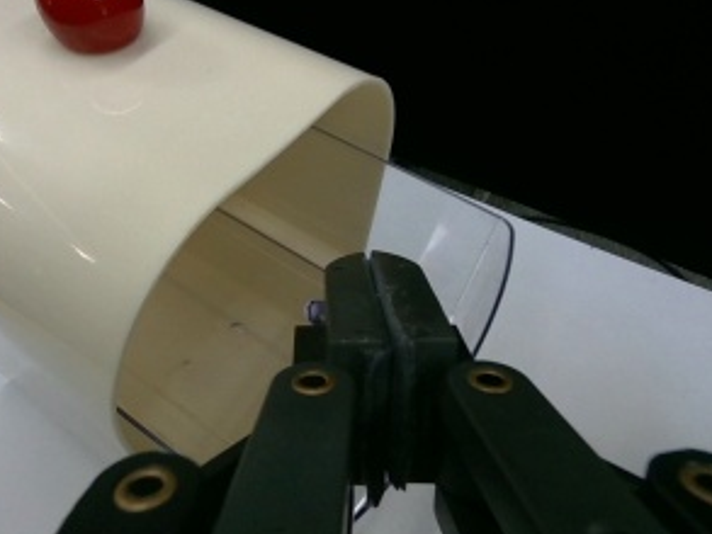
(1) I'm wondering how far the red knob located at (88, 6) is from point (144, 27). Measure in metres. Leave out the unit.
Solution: 0.021
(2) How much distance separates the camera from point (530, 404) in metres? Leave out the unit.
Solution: 0.069
